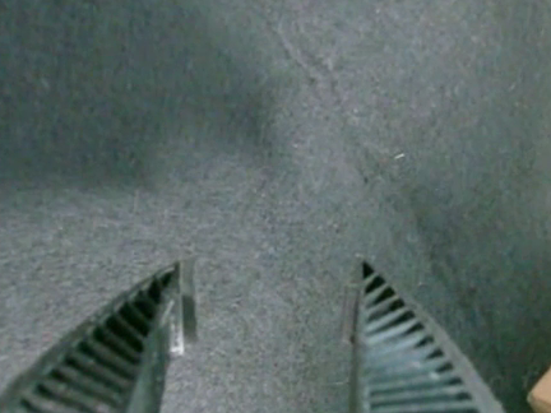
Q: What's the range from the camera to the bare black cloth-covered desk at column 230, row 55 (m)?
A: 0.156 m.
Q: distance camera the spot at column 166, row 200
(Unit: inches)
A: 5.9 in.
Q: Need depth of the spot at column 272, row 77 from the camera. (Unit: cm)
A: 16.1 cm.
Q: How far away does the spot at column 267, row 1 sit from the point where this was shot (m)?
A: 0.160 m.
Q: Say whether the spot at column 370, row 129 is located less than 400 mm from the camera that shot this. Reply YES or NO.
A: YES.
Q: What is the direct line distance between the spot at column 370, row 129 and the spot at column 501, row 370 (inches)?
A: 3.5 in.
